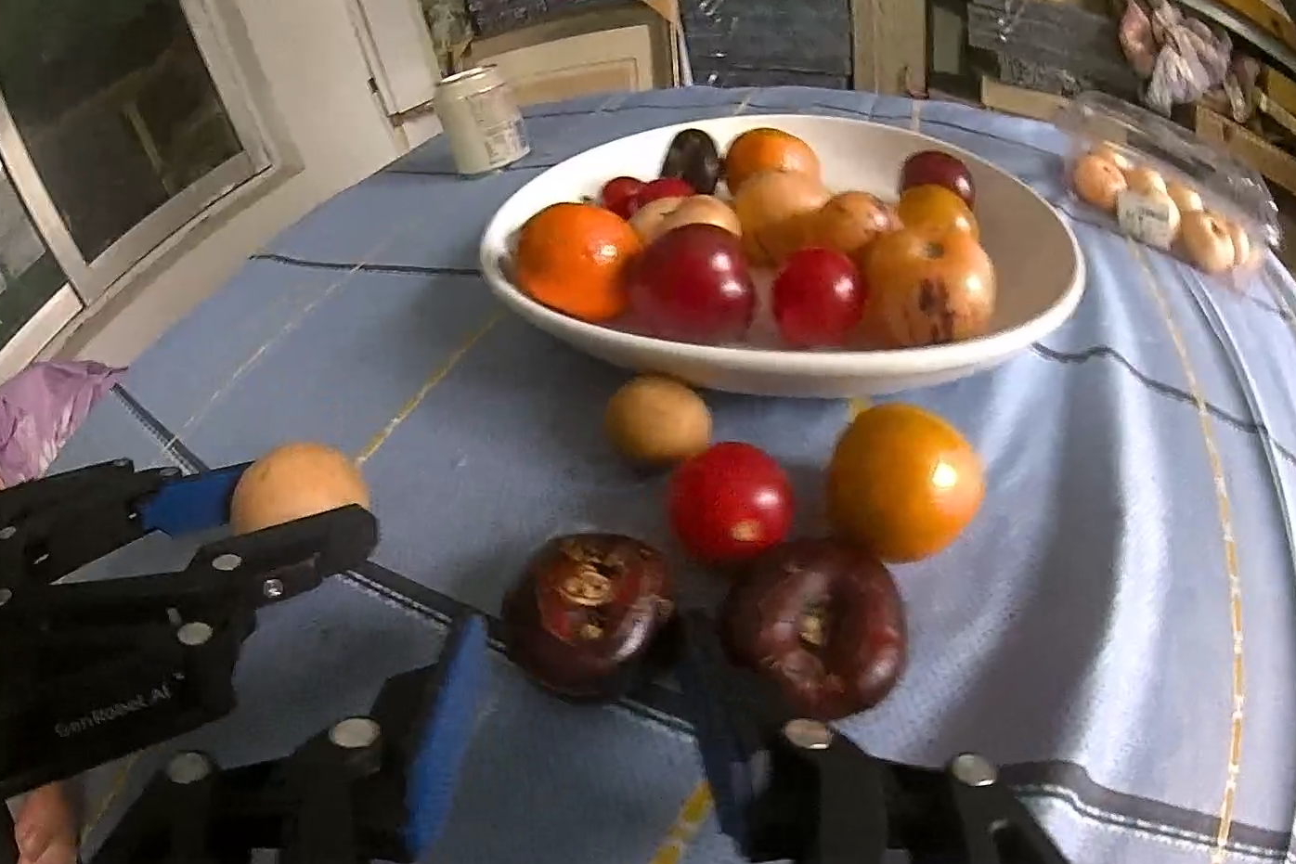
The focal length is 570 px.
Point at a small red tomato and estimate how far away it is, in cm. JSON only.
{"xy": [729, 496], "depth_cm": 12.3}
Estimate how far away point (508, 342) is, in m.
0.227
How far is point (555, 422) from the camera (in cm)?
18.9
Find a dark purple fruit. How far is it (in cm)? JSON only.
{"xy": [811, 617], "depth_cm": 10.5}
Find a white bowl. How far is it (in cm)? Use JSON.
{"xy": [1033, 248], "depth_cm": 16.1}
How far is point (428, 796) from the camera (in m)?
0.072
